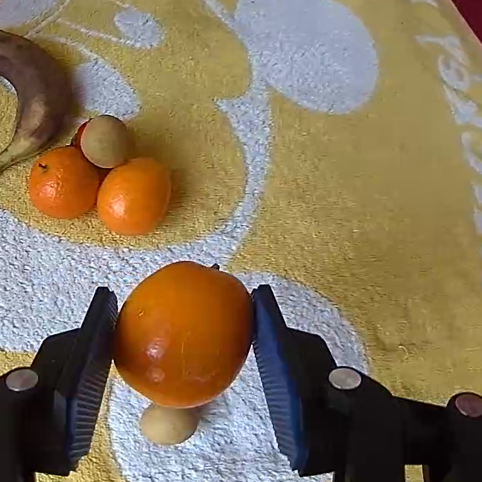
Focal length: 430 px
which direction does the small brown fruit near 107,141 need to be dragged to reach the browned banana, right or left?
left

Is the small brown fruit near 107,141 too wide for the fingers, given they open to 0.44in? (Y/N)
Y

